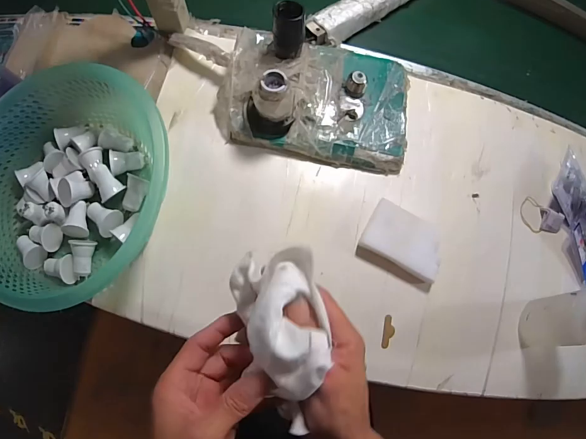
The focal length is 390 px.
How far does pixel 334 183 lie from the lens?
0.456m

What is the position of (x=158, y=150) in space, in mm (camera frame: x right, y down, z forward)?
(-126, -65, 345)

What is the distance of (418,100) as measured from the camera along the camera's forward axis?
1.625 ft

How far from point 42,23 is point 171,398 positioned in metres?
0.634

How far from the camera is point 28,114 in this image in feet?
1.298

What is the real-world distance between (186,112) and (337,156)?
199mm

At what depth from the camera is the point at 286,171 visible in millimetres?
457

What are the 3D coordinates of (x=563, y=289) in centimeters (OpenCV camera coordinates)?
(39.9, 10.6, 45.4)

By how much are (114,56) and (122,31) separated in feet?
0.184

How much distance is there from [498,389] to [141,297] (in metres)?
0.460

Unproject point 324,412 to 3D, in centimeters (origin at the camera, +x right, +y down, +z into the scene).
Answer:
(2.7, 13.4, 24.6)

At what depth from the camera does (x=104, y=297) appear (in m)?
0.405

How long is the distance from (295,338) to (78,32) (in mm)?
573

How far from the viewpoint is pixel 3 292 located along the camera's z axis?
30.4 centimetres

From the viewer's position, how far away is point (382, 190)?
0.460 metres

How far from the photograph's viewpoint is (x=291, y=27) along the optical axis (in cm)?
40.2

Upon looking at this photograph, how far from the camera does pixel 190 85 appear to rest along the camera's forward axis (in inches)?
18.86
